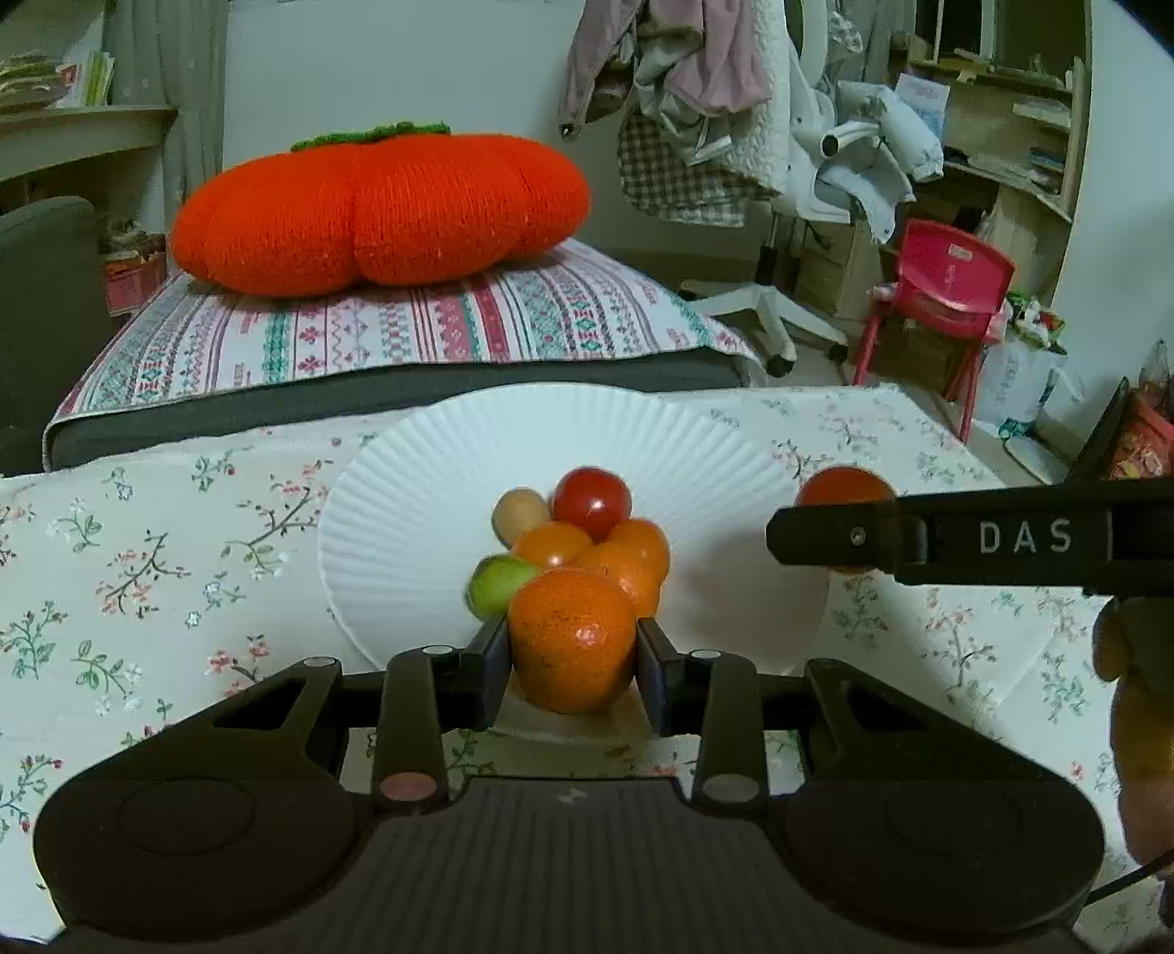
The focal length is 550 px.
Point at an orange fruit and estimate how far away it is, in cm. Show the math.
Pixel: (572, 624)
Edges: (565, 567), (582, 712)
Span in pixels = √((582 − 565)² + (712 − 567)²) = 146 px
True span ≈ 4.0 cm
Depth = focal length × true span ÷ span in pixels = 550 × 4.0 ÷ 146 = 15.1 cm
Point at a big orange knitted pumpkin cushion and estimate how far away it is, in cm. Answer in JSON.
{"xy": [422, 207], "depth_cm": 30.6}
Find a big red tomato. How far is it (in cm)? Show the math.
Pixel: (593, 498)
Edges: (558, 483), (626, 519)
Span in pixels = √((626 − 558)² + (519 − 483)²) = 77 px
True span ≈ 3.4 cm
Depth = focal length × true span ÷ span in pixels = 550 × 3.4 ÷ 77 = 24.3 cm
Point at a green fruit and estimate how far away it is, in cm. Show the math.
Pixel: (499, 577)
Edges: (472, 610), (517, 558)
Span in pixels = √((517 − 472)² + (610 − 558)²) = 69 px
True span ≈ 2.6 cm
Depth = focal length × true span ÷ span in pixels = 550 × 2.6 ÷ 69 = 20.7 cm
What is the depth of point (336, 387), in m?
0.318
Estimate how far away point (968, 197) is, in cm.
106.6
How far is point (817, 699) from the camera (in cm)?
8.0
